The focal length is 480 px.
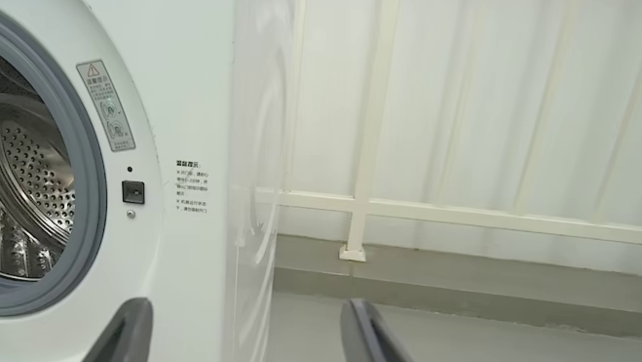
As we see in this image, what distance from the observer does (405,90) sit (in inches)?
50.07

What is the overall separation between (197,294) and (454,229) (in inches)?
43.23

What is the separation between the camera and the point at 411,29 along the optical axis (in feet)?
4.046

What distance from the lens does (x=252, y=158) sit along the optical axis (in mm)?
503

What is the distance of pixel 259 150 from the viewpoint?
0.535 m

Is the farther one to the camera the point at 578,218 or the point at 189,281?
the point at 578,218

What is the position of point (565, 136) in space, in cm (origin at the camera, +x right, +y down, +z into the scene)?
(57.6, -10.3, 129.3)

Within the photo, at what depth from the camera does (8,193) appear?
2.429ft

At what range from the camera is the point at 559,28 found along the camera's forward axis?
4.027ft

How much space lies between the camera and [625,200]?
1.333m

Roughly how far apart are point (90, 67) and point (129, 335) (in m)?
0.383

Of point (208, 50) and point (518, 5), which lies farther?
point (518, 5)

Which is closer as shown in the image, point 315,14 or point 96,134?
point 96,134

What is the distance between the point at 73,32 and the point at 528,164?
113.2 cm

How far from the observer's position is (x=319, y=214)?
1349mm

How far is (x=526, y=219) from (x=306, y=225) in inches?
21.46

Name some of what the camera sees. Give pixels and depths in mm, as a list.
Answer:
- pale railing [563,46]: 1216 mm

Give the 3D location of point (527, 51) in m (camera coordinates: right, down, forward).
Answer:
(0.464, -0.294, 1.242)
